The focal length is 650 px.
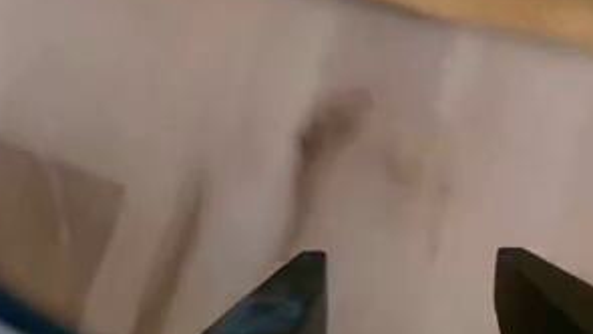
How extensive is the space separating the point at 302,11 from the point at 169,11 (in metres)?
0.04

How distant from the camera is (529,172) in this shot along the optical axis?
21.2 centimetres

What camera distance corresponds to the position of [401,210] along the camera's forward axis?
0.21 meters

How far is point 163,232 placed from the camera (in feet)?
0.71

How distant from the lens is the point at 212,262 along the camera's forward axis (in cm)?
21.9

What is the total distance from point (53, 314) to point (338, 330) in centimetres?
9.4

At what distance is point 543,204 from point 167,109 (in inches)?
5.01

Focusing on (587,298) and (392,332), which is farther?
(392,332)

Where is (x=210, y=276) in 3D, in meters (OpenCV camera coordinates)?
(-0.028, 0.036, 0.219)

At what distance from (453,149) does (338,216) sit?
44 mm

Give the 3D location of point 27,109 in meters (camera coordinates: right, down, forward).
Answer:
(-0.083, -0.018, 0.212)

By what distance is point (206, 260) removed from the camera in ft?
0.72

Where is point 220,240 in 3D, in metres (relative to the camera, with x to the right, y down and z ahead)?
(-0.025, 0.024, 0.217)

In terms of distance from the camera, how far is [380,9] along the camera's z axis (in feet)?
0.67

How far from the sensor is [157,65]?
209 mm

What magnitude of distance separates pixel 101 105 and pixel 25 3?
0.124ft

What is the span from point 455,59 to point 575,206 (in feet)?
0.21

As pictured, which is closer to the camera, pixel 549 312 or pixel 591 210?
pixel 549 312

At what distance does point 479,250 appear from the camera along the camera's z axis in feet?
0.71

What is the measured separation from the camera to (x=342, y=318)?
0.22m

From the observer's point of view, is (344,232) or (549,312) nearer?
(549,312)
